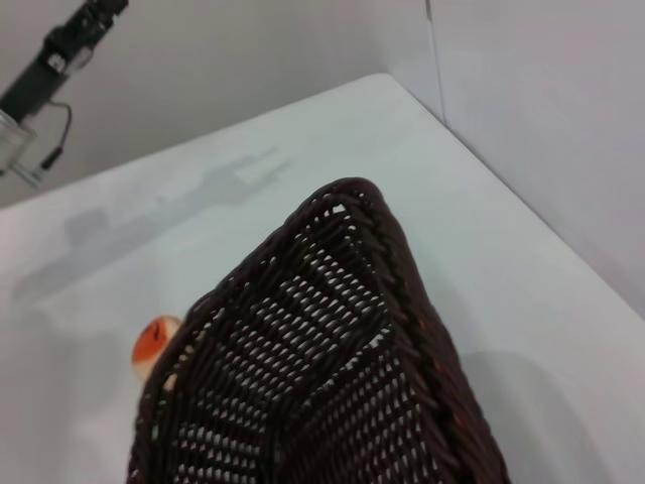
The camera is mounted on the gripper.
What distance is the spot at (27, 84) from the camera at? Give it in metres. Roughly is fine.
It's about 0.55 m away.
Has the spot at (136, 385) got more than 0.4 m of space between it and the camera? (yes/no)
yes
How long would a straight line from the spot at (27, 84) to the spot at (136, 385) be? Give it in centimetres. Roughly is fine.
It comes to 29 cm.
